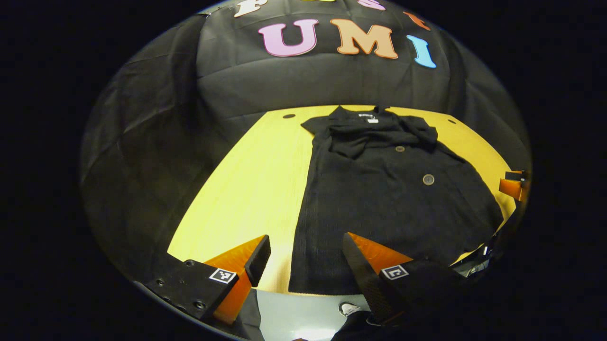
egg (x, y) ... not in this picture
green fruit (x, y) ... not in this picture
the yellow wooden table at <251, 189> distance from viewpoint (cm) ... 25.4
